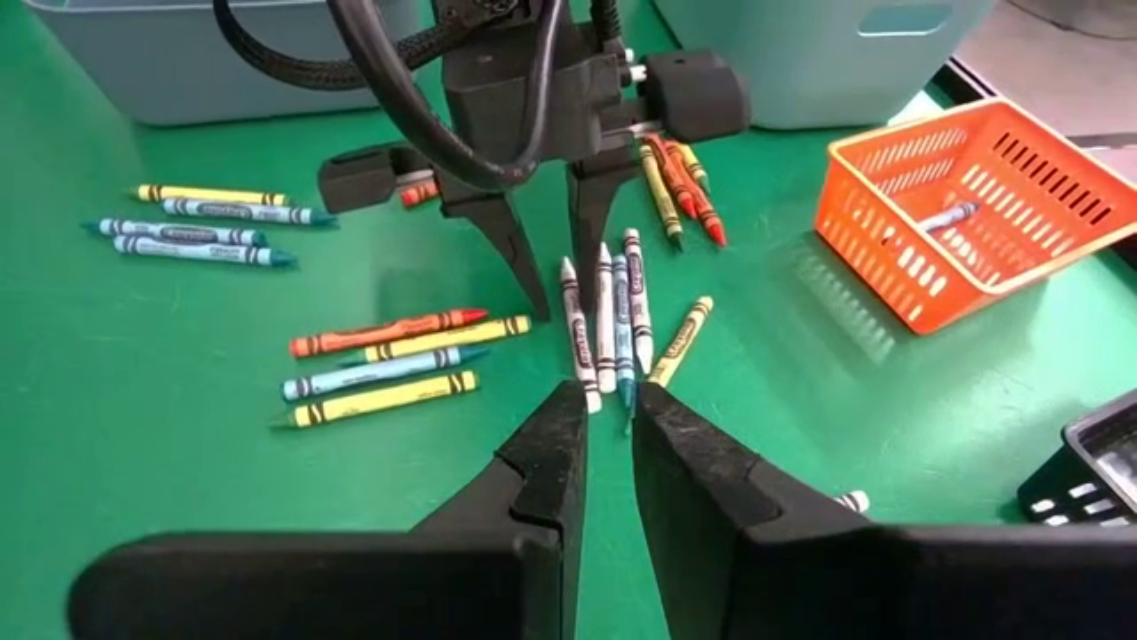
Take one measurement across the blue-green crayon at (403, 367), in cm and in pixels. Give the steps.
True size ≈ 9.2 cm
Edges: (282, 392), (488, 350)
Size in the image = √((488 − 282)² + (392 − 350)²) = 210 px
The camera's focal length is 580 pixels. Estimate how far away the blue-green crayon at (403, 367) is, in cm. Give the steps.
Depth = focal length × true size / size in the image = 580 × 9.2 / 210 = 25.4 cm
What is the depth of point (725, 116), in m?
0.239
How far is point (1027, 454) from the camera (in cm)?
27.7
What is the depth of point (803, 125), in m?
0.408
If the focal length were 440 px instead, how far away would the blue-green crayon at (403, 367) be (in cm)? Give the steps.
Depth = focal length × true size / size in the image = 440 × 9.2 / 210 = 19.3 cm
